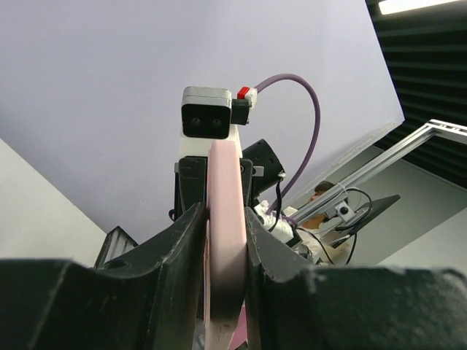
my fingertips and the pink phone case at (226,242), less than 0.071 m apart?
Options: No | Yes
Yes
